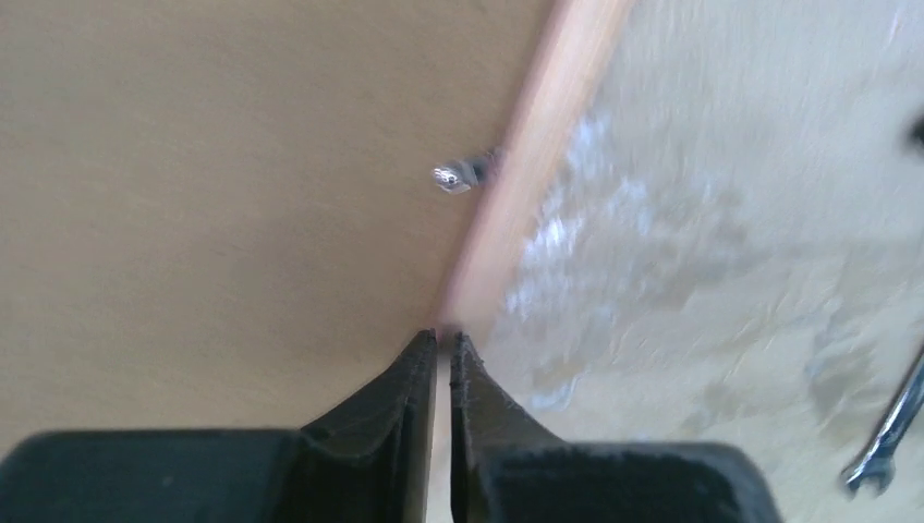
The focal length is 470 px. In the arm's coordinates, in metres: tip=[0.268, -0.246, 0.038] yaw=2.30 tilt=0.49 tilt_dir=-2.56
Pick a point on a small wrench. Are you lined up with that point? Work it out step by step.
Small wrench: at (871, 467)
Spot straight below the gripper: (442, 327)
Error right in the image ≈ 0.195 m
Error up in the image ≈ -0.085 m
Image right, in the arm's axes = (cos(yaw), sin(yaw)) = (cos(2.30), sin(2.30)) = (-0.666, 0.746)
Image up, in the arm's axes = (-sin(yaw), cos(yaw)) = (-0.746, -0.666)
Move = error right × image right + error up × image up = 0.195 × (-0.666, 0.746) + (-0.085) × (-0.746, -0.666) = (-0.066, 0.202) m
New position = tip + move = (0.268, -0.246) + (-0.066, 0.202) = (0.202, -0.044) m
Distance to move = √((-0.066)² + 0.202²) = 0.213 m
Lined up (within 0.02 m)? 0.213 ≥ 0.02, so no
